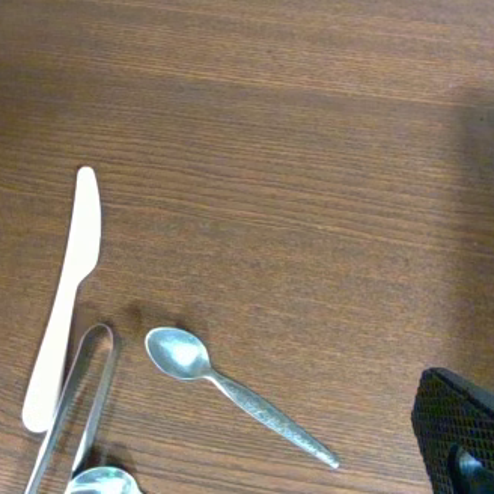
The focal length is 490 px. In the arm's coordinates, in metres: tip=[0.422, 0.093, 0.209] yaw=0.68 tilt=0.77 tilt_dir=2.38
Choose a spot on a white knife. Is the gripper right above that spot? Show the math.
White knife: pixel (65, 298)
Spot straight below the gripper: (229, 383)
Offset right in the picture ~ -0.109 m
Offset up in the picture ~ 0.052 m
Picture right, in the arm's axes = (cos(yaw), sin(yaw)) = (cos(0.68), sin(0.68)) = (0.778, 0.629)
Picture up, in the arm's axes = (-sin(yaw), cos(yaw)) = (-0.629, 0.778)
Move = offset right * picture right + offset up * picture up = -0.109 * (0.778, 0.629) + 0.052 * (-0.629, 0.778) = (-0.118, -0.028) m
Goal = tip + move = (0.422, 0.093) + (-0.118, -0.028) = (0.304, 0.065) m
Distance to move = sqrt((-0.118)**2 + (-0.028)**2) = 0.121 m
Lined up (within 0.02 m)? 0.121 >= 0.02, so no
